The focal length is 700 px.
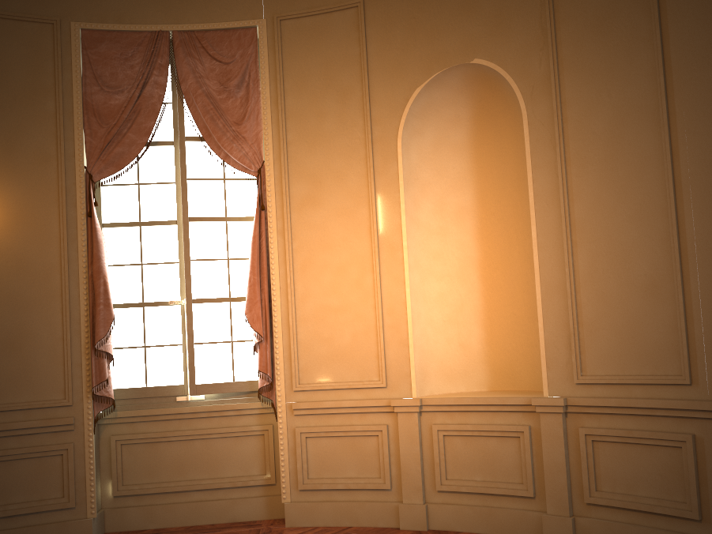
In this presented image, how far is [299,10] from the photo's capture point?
5351 millimetres

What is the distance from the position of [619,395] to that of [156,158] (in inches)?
148

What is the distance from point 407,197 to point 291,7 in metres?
1.72

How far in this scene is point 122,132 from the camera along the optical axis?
525 centimetres

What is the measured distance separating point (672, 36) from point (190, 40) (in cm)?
340

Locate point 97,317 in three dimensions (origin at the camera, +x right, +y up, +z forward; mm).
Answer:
(-1807, -353, 4929)

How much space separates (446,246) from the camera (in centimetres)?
515

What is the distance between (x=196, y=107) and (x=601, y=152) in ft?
9.71

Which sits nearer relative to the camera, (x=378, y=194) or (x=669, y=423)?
(x=669, y=423)

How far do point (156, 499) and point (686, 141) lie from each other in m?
4.31

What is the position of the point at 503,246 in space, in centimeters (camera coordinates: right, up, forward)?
(106, 14, 503)

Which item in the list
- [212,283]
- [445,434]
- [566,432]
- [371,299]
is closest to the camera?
[566,432]

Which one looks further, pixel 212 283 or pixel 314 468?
pixel 212 283

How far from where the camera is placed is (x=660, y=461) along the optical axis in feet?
12.4

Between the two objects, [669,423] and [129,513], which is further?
[129,513]

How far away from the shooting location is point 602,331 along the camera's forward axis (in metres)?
4.08

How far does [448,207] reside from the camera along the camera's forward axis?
5183 mm

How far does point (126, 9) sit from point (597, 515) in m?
4.82

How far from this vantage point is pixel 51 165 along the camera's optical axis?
512 cm

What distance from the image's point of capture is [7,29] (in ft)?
16.8

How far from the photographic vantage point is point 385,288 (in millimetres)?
4966

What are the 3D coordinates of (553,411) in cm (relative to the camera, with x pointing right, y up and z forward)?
(120, -88, 421)

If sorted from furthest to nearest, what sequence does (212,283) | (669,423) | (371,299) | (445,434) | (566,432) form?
(212,283) > (371,299) > (445,434) > (566,432) > (669,423)
